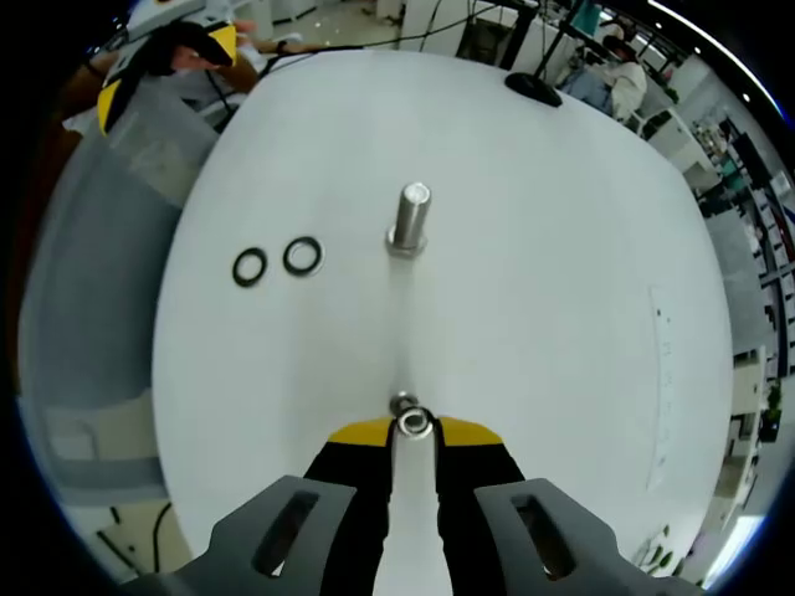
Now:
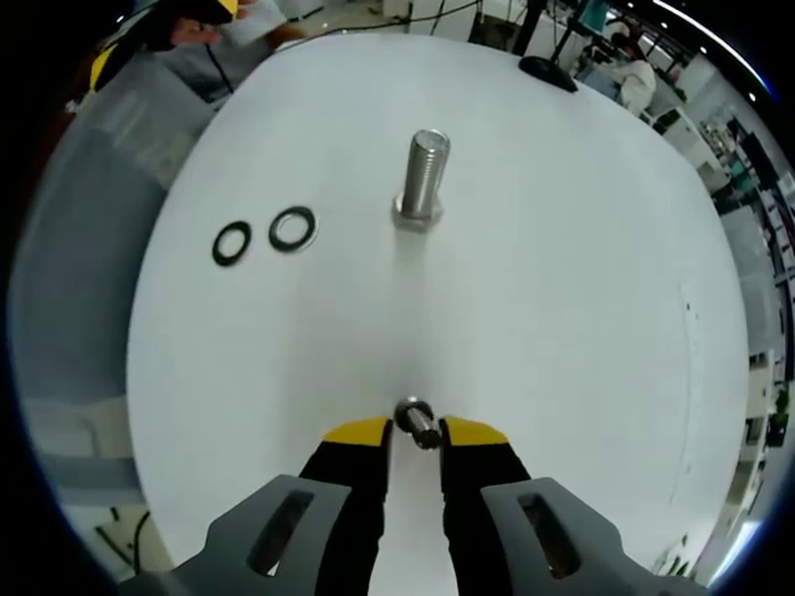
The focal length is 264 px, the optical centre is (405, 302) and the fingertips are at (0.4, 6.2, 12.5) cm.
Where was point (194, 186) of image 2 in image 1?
[204, 212]
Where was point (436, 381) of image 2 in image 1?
[426, 386]
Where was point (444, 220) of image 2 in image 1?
[428, 248]
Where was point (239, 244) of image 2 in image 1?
[257, 268]
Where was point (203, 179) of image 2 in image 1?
[213, 203]
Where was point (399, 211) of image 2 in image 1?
[391, 242]
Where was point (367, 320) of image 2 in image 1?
[367, 335]
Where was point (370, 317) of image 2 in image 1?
[369, 332]
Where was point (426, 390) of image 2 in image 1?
[418, 393]
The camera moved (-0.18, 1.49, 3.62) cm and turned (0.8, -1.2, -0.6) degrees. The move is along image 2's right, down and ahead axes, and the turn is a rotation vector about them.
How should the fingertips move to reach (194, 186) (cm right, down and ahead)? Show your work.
In image 1: (204, 212)
Lens distortion: too large to triangulate
Depth ≈ 16.4 cm
Right of the camera ≈ -19.2 cm
Down from the camera ≈ -10.5 cm
From the fingertips = (right, down, depth) - fingertips = (-19.2, -10.5, 16.4) - (0.4, 6.2, 12.5) = (-19.6, -16.7, 3.9) cm
Between the fingers? no
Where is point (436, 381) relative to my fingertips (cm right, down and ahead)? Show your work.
In image 1: (426, 386)
Lens distortion: small
Without the rotation = (426, 386) rotated by (-0.8, 1.2, 0.6) degrees = (431, 390)
Parallax in y = 390 - 381 = 9 px, too small to triangulate
Depth ≈ 14.3 cm
Right of the camera = (x - centre x) * depth / focal length = (436 - 405) * 14.3 / 264 = 1.7 cm
Down from the camera = (y - centre y) * depth / focal length = (381 - 302) * 14.3 / 264 = 4.3 cm
From the fingertips = (right, down, depth) - fingertips = (1.7, 4.3, 14.3) - (0.4, 6.2, 12.5) = (1.3, -1.9, 1.8) cm
Between the fingers? no
